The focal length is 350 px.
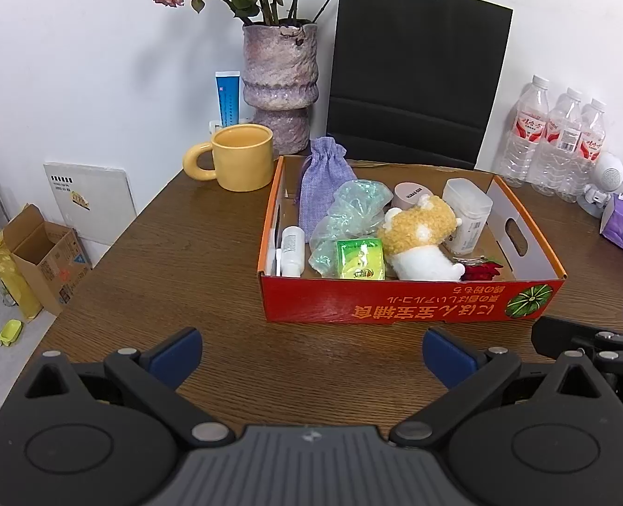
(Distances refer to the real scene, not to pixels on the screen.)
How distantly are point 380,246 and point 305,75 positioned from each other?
33.4 centimetres

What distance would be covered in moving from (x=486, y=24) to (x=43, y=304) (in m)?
1.655

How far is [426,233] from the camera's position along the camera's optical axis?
358 millimetres

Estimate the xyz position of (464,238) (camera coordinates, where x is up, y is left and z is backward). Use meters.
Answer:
(0.018, -0.192, -0.409)

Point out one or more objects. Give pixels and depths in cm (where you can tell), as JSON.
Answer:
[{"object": "plush toy", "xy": [419, 235], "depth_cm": 35.5}, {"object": "pink jar", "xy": [409, 195]}]

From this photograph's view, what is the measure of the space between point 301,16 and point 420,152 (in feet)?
1.078

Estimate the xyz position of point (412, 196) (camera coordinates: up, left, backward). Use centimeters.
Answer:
(7.4, -13.3, -44.0)

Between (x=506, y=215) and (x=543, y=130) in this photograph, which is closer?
(x=506, y=215)

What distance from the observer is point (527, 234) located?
15.29 inches

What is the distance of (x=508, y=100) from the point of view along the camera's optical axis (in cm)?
53.6

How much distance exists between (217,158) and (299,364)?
0.331m

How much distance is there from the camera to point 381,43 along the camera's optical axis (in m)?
0.436

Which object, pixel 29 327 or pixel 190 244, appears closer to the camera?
pixel 190 244

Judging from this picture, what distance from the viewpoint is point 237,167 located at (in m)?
0.496

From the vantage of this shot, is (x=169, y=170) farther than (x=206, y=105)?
Yes

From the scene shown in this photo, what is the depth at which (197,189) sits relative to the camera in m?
0.528

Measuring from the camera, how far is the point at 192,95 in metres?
0.686

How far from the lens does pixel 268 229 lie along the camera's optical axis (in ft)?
1.137
